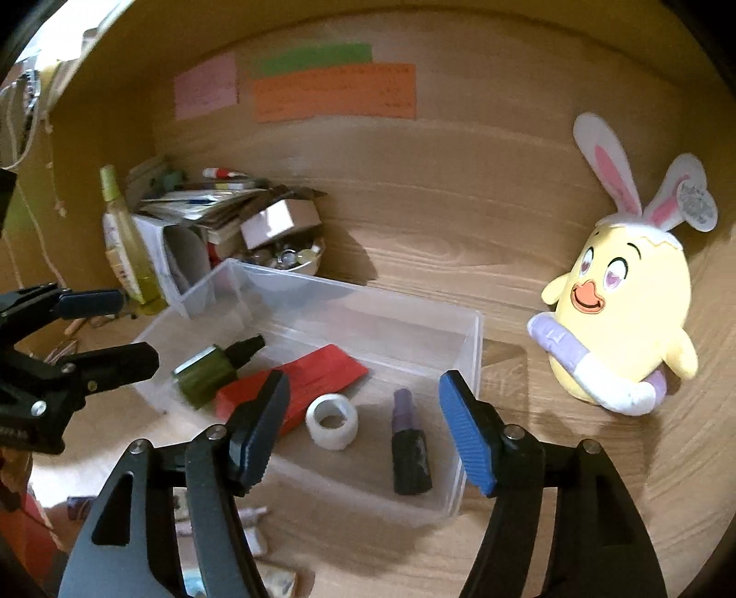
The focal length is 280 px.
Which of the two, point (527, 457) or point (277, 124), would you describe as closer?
point (527, 457)

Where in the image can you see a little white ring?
[334,421]

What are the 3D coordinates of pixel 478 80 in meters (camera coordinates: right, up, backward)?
(0.114, 0.224, -0.198)

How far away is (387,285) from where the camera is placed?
380mm

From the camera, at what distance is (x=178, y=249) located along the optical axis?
0.271m

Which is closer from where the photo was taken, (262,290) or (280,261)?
(262,290)

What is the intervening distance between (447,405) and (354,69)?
323mm

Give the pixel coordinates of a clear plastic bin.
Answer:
[474,350]

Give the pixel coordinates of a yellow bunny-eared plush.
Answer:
[630, 313]

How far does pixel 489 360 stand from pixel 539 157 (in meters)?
0.220

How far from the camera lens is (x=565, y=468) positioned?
0.191ft

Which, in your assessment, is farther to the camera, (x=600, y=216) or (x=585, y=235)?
(x=585, y=235)

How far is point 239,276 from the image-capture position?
0.928 ft

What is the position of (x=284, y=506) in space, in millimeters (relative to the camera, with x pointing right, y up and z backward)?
(-57, -145, -162)

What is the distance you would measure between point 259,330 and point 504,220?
0.302m

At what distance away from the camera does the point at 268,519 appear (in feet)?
0.500

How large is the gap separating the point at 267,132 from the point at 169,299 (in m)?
0.259

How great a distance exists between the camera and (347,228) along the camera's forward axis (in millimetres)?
355

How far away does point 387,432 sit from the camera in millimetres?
213

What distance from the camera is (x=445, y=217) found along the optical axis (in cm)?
30.4

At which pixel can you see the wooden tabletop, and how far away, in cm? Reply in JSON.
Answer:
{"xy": [502, 383], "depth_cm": 24.5}

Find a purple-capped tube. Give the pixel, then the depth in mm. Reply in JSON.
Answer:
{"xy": [410, 446], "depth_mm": 176}
